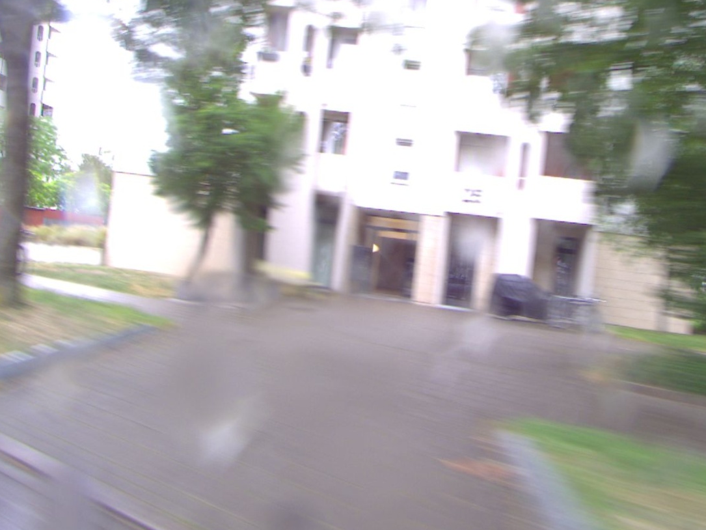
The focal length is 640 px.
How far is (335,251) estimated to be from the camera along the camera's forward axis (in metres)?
21.8

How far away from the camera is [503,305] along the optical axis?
58.6 ft

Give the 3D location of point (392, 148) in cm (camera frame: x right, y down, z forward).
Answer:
(142, -387, 2242)

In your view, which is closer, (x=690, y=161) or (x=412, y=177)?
(x=690, y=161)

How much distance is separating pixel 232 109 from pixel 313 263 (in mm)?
7823

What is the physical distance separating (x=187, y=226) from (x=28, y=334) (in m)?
9.93

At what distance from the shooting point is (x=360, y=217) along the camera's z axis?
77.5 ft

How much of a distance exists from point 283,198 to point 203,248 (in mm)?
3310

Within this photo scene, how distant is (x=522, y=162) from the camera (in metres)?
21.6

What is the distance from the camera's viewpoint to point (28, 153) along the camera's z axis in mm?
8705

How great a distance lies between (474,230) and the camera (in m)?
26.2

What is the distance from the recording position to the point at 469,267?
2202 centimetres

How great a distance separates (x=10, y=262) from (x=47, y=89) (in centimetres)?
7643

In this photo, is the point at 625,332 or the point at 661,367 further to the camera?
the point at 625,332

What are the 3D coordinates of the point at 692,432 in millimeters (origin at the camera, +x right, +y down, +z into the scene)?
(3581, 1694, 6343)

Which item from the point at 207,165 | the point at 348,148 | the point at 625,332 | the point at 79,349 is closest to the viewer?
the point at 79,349

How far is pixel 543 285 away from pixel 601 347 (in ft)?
26.0

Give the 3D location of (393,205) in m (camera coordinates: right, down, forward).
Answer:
(1.48, -1.98, 22.35)

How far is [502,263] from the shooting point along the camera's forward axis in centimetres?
2063

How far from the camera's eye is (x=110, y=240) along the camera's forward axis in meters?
22.3

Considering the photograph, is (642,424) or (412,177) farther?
(412,177)

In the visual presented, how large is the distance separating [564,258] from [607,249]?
4.46 m

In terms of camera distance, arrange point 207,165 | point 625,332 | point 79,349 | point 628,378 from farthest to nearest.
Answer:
point 625,332 > point 207,165 > point 628,378 > point 79,349
